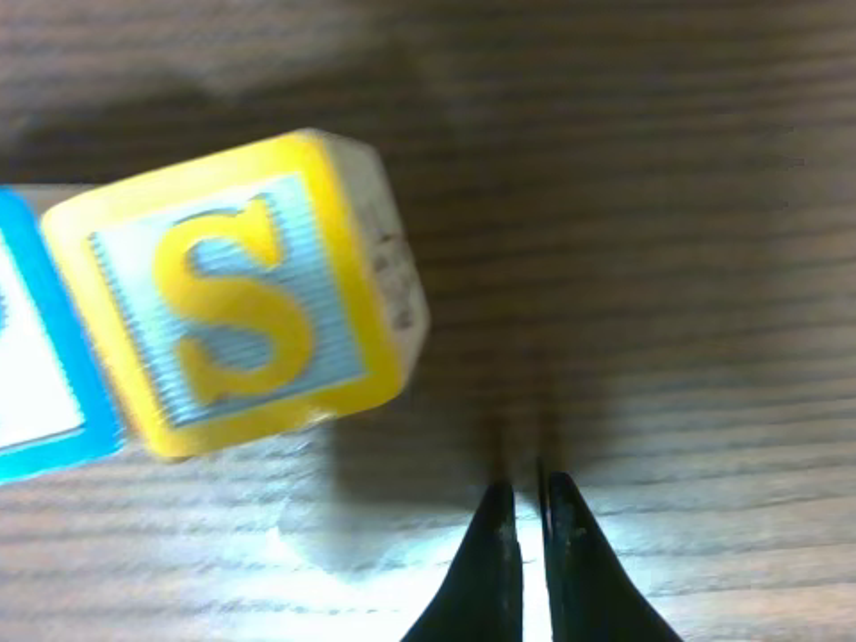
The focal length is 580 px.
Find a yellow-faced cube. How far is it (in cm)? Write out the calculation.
Location: (234, 257)
Edge pixels: (203, 157), (281, 429)
Size in pixels = √((281 − 203)² + (429 − 157)²) = 283 px
Real size ≈ 2.9 cm
Depth = focal length × real size ÷ size in pixels = 580 × 2.9 ÷ 283 = 5.9 cm
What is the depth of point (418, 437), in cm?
9.6
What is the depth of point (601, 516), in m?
0.102
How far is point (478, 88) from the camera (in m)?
0.085
